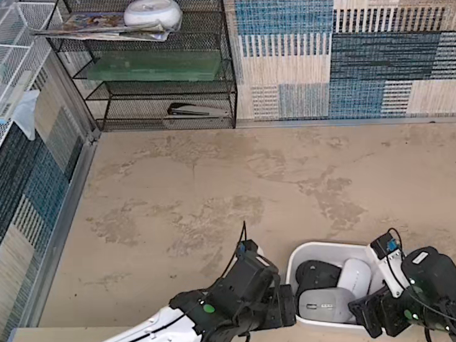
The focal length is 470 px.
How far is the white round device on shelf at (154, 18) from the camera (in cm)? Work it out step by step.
Actual size ≈ 10.7 cm
Edges: (125, 18), (182, 18)
Size in the image = 182 - 125 = 57 px
Depth = focal length × actual size / size in the image = 470 × 10.7 / 57 = 88.2 cm
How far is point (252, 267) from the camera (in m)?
0.658
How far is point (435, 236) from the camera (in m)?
1.017
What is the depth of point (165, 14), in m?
0.900
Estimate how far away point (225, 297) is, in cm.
65.9
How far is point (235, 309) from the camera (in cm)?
64.9
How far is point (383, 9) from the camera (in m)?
1.030
